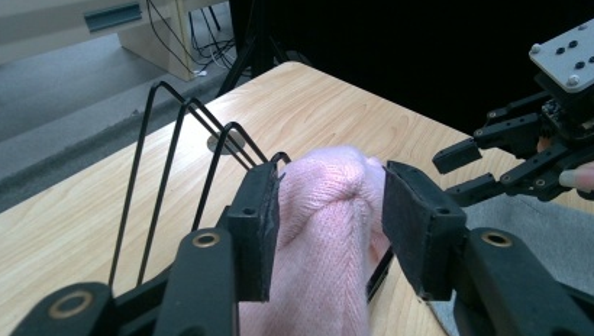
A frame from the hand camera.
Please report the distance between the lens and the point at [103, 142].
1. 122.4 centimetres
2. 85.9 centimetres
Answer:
1
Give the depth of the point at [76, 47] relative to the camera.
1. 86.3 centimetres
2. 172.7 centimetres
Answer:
2
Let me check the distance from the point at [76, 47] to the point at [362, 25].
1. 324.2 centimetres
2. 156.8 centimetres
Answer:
2
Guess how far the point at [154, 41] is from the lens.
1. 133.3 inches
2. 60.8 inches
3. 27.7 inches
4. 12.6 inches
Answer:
2
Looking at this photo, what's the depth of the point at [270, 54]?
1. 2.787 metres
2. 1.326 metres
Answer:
2
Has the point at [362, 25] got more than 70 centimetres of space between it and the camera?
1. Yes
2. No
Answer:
1
